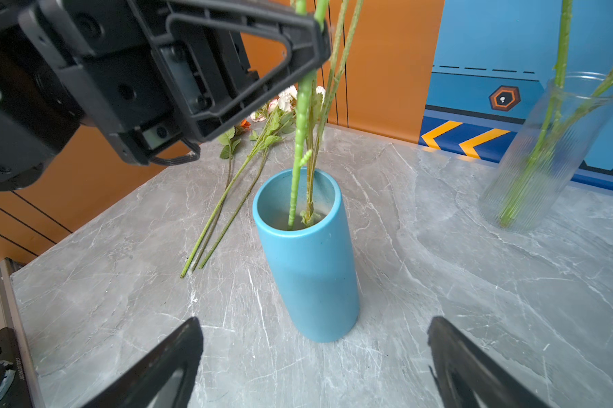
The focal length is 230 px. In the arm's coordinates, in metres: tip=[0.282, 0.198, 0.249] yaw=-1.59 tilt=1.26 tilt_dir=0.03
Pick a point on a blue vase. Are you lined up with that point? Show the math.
Blue vase: pixel (310, 258)
Going straight down, the gripper lands at: (345, 402)
Offset right in the image: about -0.009 m
Offset up in the image: about 0.062 m
Image right, in the arm's axes = (cos(yaw), sin(yaw)) = (cos(-1.59), sin(-1.59)) = (-0.019, -1.000)
Image up, in the arm's axes = (-sin(yaw), cos(yaw)) = (1.000, -0.019)
Move = offset right * image right + offset up * image up = -0.009 * (-0.019, -1.000) + 0.062 * (1.000, -0.019) = (0.062, 0.008) m
Target = tip + move = (0.282, 0.198) + (0.062, 0.008) = (0.344, 0.206) m
Distance to move = sqrt(0.062^2 + 0.008^2) = 0.063 m
Lined up (within 0.02 m)? 0.063 >= 0.02, so no
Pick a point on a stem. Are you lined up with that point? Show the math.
Stem: pixel (244, 199)
Going straight down, the gripper lands at: (345, 402)
Offset right in the image: about -0.188 m
Offset up in the image: about 0.332 m
Image right, in the arm's axes = (cos(yaw), sin(yaw)) = (cos(-1.59), sin(-1.59)) = (-0.019, -1.000)
Image up, in the arm's axes = (-sin(yaw), cos(yaw)) = (1.000, -0.019)
Move = offset right * image right + offset up * image up = -0.188 * (-0.019, -1.000) + 0.332 * (1.000, -0.019) = (0.336, 0.182) m
Target = tip + move = (0.282, 0.198) + (0.336, 0.182) = (0.618, 0.380) m
Distance to move = sqrt(0.336^2 + 0.182^2) = 0.382 m
Lined up (within 0.02 m)? 0.382 >= 0.02, so no
